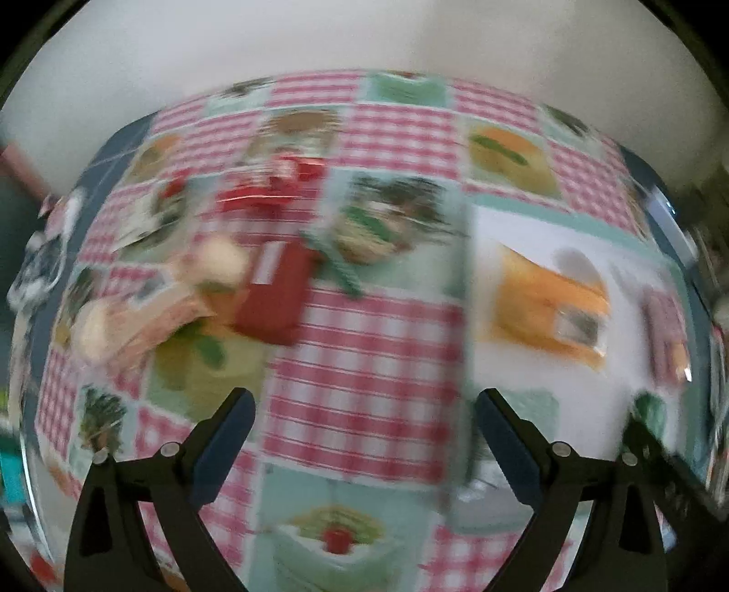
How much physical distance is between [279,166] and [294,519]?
256mm

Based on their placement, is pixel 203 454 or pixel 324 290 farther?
pixel 324 290

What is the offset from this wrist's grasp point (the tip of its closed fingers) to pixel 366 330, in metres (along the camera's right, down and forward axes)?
(0.002, -0.023, 0.058)

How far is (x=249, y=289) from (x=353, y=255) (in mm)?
75

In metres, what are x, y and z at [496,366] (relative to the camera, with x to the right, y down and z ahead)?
(0.090, 0.036, 0.173)

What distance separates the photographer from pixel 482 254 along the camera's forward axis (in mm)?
200

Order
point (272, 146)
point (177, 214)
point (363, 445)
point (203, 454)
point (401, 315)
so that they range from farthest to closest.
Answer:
1. point (272, 146)
2. point (177, 214)
3. point (401, 315)
4. point (363, 445)
5. point (203, 454)

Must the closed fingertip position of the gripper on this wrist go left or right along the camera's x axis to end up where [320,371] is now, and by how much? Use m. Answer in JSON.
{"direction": "left", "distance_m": 0.028}

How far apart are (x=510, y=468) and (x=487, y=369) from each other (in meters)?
0.103

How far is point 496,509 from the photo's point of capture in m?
0.140

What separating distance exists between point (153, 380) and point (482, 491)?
0.256 meters

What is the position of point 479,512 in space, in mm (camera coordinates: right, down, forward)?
(78, 134, 140)

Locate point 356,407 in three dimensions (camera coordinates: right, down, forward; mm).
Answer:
(-4, 61, 172)

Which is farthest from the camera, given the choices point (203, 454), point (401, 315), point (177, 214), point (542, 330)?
point (177, 214)

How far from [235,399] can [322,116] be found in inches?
12.54

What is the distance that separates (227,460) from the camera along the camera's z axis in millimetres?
79

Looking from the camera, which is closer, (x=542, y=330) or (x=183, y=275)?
(x=542, y=330)

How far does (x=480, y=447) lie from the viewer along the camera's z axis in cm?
13.3

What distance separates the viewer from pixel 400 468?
15.7cm

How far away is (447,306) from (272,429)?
14.7 centimetres

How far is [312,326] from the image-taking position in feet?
0.627

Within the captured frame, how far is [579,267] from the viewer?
0.194 meters

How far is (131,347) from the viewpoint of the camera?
16.0cm

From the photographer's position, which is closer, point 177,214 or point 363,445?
point 363,445

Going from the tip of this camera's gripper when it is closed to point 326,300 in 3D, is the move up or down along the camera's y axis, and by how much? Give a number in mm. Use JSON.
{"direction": "up", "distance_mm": 44}

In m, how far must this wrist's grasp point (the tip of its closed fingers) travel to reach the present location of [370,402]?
0.048

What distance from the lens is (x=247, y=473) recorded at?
0.518 feet
